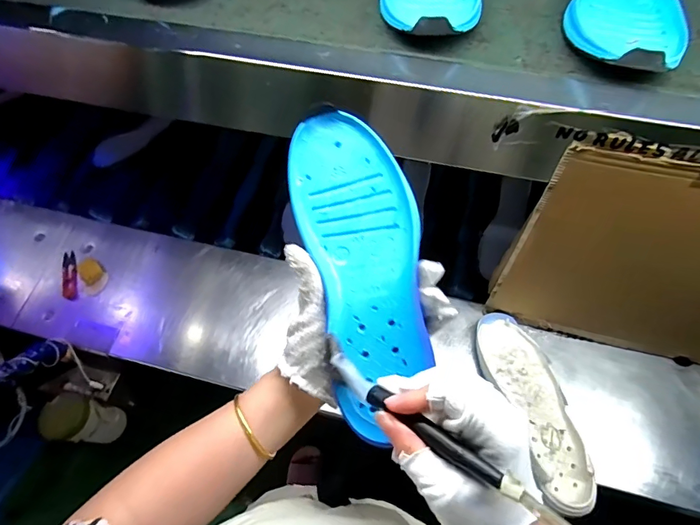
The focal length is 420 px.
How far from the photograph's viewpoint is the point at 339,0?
0.458 m

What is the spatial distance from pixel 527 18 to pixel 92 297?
80.2cm

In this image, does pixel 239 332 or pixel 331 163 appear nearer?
pixel 331 163

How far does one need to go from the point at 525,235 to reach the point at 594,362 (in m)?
0.314

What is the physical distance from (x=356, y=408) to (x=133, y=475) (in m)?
0.180

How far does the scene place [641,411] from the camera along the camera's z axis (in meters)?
0.656

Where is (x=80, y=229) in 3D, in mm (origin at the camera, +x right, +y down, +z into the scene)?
(-534, -65, 838)

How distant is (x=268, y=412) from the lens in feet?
1.158

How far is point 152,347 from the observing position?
2.396 ft

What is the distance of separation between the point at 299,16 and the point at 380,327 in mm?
339

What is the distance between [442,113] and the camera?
2.479ft

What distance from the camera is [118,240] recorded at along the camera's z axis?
82.7 cm

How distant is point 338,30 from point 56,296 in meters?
0.694

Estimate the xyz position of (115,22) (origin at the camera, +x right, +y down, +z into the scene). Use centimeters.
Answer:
(-24.8, -25.5, 44.8)

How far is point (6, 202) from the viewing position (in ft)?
2.892

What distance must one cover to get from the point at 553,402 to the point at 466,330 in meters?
0.164

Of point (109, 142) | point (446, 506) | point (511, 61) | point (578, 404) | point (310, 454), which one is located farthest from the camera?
point (310, 454)

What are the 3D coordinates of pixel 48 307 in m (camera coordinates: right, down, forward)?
(-0.545, 0.081, 0.764)

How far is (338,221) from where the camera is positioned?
358 millimetres

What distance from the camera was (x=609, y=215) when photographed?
54.8cm

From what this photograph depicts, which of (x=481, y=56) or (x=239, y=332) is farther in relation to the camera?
(x=239, y=332)

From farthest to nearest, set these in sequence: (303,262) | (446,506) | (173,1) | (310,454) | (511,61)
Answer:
1. (310,454)
2. (173,1)
3. (511,61)
4. (303,262)
5. (446,506)

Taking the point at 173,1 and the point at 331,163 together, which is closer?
the point at 331,163
